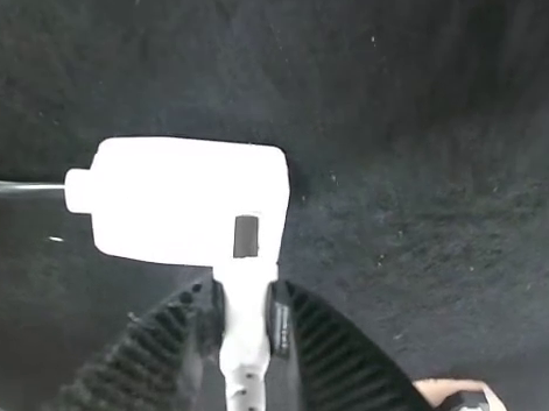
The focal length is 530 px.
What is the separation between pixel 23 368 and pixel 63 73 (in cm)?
13.5

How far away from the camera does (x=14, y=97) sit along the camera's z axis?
129 mm

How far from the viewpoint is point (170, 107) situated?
0.134 metres

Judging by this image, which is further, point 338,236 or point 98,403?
point 338,236

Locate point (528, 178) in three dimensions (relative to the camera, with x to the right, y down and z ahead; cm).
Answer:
(7.5, -0.8, 15.7)

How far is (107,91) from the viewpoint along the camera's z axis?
0.426 feet

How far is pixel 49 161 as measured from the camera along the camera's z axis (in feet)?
0.467

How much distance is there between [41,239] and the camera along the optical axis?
16.1cm

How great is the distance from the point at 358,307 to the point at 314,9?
0.373ft

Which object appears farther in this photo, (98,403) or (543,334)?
(543,334)

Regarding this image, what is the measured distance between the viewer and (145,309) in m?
0.188

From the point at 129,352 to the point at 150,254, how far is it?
0.137 feet

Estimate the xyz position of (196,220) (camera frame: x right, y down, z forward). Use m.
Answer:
(-0.020, 0.004, 0.134)

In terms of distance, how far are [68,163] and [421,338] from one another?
14.8 cm

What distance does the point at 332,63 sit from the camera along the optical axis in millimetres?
128

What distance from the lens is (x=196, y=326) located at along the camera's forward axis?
0.113 m

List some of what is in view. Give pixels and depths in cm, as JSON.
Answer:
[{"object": "white two-prong plug", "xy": [244, 351], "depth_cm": 12.6}, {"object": "white outlet socket", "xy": [192, 213], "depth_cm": 13.3}]

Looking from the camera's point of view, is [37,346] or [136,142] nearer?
[136,142]
